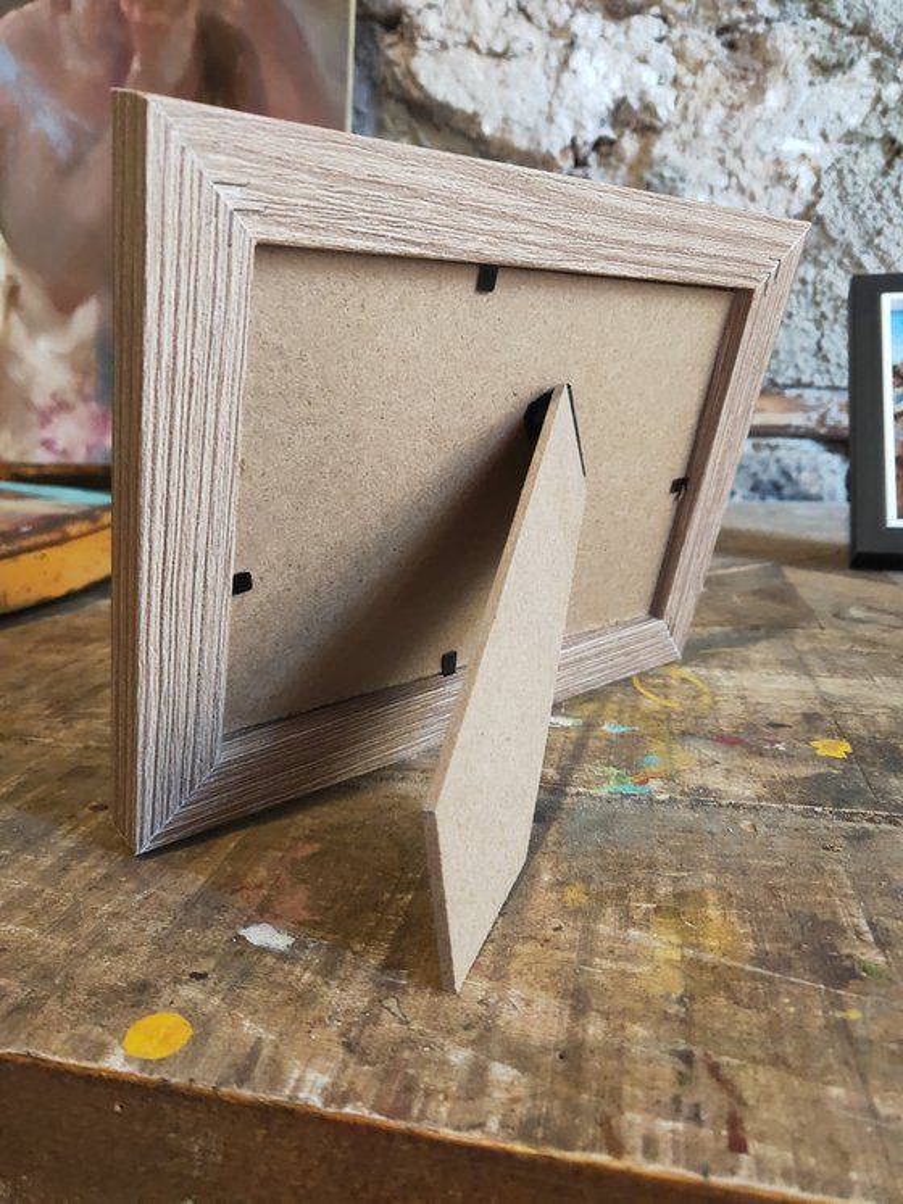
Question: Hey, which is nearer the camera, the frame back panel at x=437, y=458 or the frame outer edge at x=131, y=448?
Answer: the frame outer edge

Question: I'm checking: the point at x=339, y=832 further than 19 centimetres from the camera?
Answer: yes

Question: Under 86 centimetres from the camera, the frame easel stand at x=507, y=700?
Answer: yes

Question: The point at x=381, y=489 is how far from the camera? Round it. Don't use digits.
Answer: thirty-nine centimetres

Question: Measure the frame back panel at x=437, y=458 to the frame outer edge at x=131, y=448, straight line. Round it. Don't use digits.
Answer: nine centimetres

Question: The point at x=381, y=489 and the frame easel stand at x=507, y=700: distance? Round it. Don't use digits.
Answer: seven centimetres

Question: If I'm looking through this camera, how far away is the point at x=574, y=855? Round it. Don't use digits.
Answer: thirty-seven centimetres

